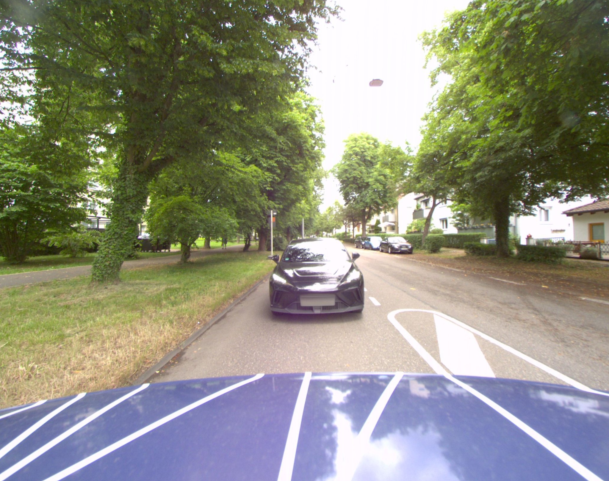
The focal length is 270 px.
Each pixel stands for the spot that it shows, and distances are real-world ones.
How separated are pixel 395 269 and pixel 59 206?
15.9 meters

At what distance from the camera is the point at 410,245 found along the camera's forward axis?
2098 centimetres

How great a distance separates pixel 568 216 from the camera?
669 inches

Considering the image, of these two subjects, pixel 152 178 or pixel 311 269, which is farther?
pixel 152 178

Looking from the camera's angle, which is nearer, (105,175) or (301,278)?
(301,278)

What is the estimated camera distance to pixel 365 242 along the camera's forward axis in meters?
29.6

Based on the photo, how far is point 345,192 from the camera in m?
37.7

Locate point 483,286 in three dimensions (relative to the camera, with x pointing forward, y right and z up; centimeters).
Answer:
(820, 550, -141)

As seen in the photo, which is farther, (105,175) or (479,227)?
(479,227)

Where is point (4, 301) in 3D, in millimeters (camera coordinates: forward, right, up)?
(6410, -6944, -1398)

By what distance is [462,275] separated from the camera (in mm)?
10441

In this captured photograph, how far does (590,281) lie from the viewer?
8.74 m

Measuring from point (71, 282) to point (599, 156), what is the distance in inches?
787

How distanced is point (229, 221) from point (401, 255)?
14115 millimetres

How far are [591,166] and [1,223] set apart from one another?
24303 mm

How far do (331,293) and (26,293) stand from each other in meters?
8.07

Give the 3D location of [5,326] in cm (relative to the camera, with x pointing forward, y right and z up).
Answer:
(442, -475, -137)

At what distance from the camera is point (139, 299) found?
6339 millimetres

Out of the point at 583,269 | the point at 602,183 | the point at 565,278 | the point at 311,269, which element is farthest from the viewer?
the point at 602,183

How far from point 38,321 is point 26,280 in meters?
6.29

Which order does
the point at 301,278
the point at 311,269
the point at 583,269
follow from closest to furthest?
1. the point at 301,278
2. the point at 311,269
3. the point at 583,269

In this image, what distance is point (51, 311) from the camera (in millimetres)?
5255

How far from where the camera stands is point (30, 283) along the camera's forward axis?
8524 mm
